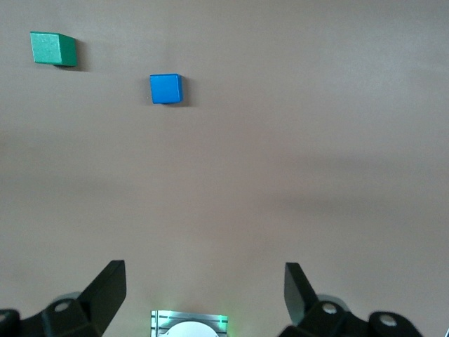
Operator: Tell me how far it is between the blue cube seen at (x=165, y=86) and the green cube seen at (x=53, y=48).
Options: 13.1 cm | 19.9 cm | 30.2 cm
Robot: 19.9 cm
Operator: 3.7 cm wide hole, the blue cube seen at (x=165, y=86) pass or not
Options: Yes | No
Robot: No
